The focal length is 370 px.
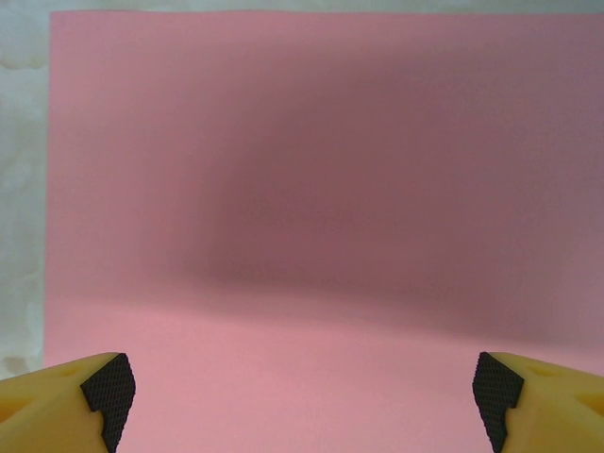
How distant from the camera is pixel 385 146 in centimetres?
12.4

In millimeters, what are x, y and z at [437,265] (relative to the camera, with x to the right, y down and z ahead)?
(45, 12, 124)

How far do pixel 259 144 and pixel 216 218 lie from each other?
3.0 cm

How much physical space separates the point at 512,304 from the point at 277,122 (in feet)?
0.327

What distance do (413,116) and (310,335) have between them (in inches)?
3.23

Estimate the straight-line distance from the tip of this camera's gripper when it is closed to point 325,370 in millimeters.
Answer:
39

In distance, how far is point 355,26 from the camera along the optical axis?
0.123 meters

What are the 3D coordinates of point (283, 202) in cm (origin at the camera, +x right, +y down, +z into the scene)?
(-0.6, -1.0, 12.8)

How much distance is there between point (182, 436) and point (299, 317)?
63 mm

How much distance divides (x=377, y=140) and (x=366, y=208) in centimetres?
2.3

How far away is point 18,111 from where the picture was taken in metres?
0.135

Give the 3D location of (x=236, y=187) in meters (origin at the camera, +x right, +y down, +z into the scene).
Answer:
(-0.023, -0.015, 0.129)

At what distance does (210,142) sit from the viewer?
12.9cm

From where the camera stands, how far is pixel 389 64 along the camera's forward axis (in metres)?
0.122

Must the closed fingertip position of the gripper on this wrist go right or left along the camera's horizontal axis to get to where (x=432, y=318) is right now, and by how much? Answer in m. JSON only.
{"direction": "right", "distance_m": 0.043}

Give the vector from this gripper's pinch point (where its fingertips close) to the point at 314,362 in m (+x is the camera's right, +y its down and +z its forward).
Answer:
(0.004, 0.011, 0.036)

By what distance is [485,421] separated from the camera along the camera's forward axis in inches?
3.50

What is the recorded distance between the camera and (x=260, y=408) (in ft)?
0.433

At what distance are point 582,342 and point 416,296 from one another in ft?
0.183

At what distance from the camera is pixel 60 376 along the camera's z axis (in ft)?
0.252

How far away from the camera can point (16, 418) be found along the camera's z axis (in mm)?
62

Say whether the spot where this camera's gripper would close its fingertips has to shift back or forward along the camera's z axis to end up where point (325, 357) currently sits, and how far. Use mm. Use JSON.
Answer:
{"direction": "forward", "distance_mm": 36}
